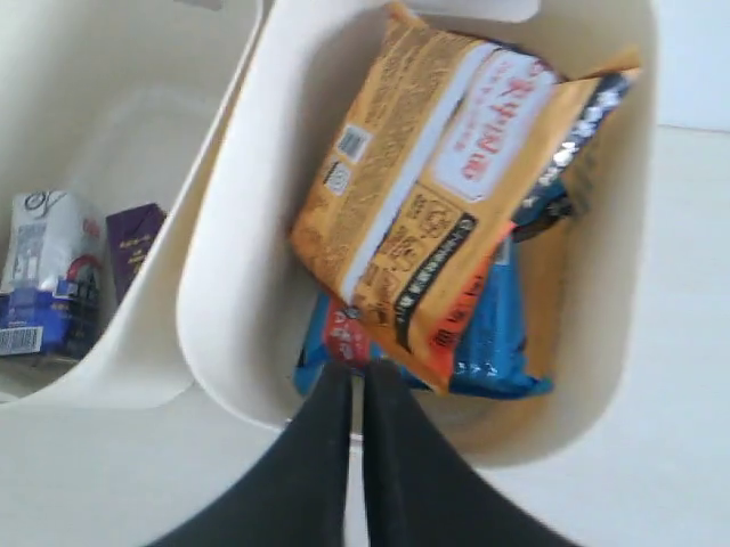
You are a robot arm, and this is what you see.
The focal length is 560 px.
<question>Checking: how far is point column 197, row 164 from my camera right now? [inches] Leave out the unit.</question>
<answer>9.6</answer>
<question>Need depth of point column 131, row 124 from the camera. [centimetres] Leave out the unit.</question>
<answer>42.0</answer>
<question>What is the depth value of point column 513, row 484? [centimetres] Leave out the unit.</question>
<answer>32.4</answer>
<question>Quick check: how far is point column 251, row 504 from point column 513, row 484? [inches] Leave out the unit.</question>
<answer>11.6</answer>
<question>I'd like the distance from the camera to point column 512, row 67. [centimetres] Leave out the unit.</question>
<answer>24.7</answer>
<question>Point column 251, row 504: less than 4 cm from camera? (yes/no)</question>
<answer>no</answer>
